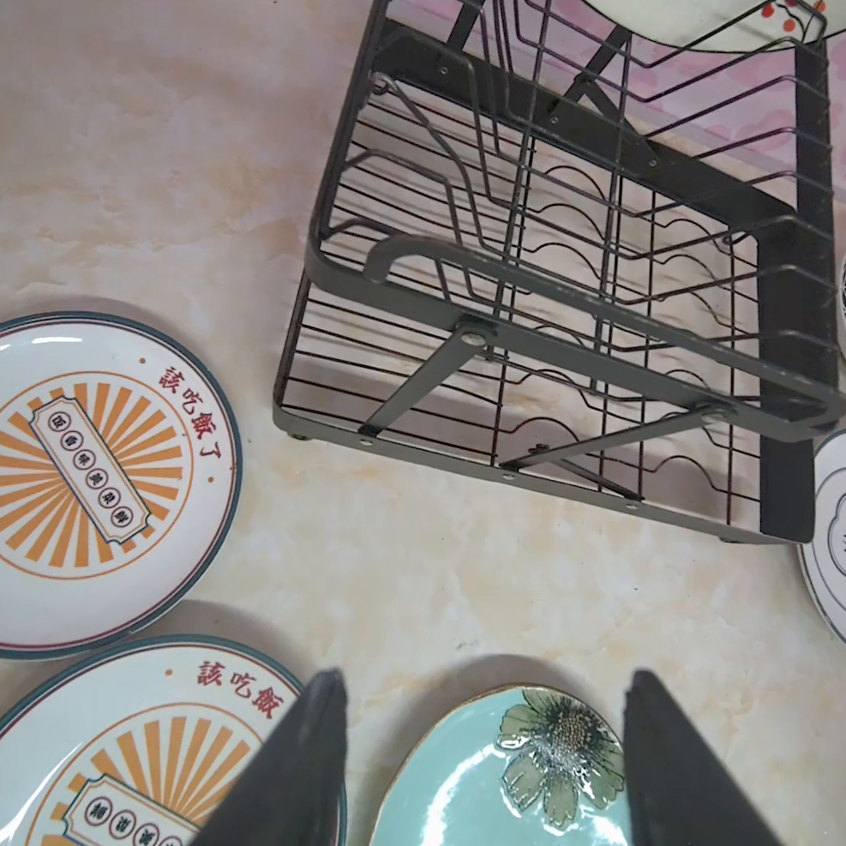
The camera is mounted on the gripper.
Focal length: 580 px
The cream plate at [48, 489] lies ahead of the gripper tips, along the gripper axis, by 8.0 inches.
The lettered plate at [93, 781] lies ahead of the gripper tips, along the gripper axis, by 4.8 inches.
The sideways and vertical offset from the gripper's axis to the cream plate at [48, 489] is 9.7 inches to the left and 4.5 inches down.
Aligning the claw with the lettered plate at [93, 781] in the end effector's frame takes 8.2 inches to the left and 9.2 inches down.
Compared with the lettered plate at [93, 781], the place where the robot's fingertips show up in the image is higher.
